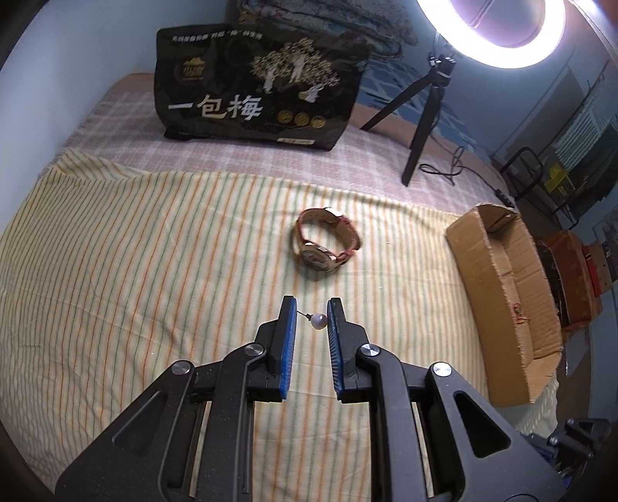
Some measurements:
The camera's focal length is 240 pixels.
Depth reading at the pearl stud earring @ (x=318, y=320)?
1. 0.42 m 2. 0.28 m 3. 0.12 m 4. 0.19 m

3.

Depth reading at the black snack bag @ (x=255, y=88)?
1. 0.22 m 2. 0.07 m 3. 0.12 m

1.

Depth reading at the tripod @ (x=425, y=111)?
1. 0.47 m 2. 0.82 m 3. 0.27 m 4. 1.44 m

3.

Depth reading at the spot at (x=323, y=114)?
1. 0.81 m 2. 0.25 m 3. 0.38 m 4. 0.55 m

2.

